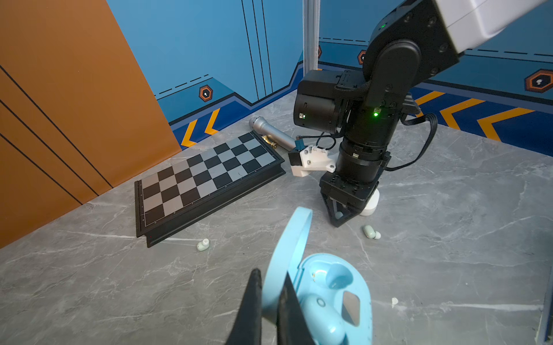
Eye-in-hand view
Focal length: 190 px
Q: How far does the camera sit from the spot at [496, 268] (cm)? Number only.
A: 27.7
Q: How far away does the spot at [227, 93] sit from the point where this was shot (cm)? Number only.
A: 63.8
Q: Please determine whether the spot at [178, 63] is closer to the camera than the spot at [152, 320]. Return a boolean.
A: False
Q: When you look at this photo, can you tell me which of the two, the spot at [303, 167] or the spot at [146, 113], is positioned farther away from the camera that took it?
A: spot at [146, 113]
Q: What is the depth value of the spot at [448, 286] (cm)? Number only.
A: 27.0
